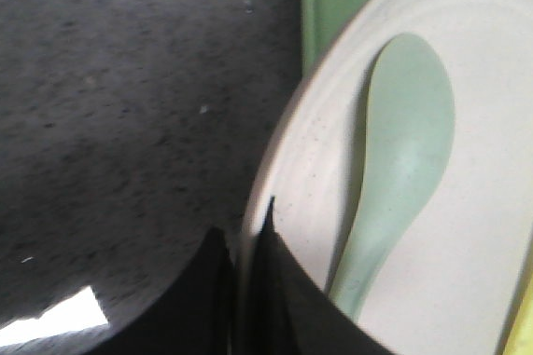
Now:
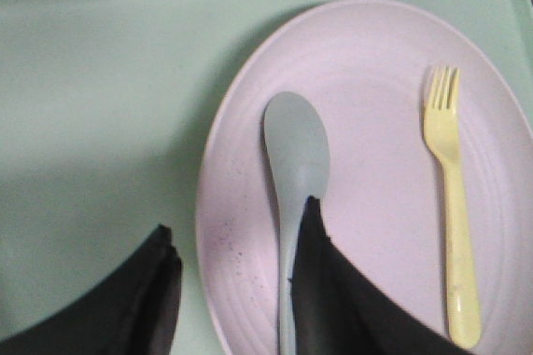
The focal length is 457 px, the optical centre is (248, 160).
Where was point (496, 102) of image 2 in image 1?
out of view
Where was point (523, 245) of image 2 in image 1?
out of view
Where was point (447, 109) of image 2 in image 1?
out of view
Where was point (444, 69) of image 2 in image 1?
out of view
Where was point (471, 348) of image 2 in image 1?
out of view
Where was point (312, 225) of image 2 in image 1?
on the gripper
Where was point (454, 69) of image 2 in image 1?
out of view
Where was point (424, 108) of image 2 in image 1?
out of view
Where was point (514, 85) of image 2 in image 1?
out of view
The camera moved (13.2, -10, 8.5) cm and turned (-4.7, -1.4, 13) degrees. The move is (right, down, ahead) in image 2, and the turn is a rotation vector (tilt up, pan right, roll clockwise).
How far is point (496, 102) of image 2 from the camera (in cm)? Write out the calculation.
Match in image 1: out of view, so can't triangulate
Estimated depth ≈ 27.4 cm
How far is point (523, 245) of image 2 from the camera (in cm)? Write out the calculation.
Match in image 1: out of view, so can't triangulate
Estimated depth ≈ 27.9 cm
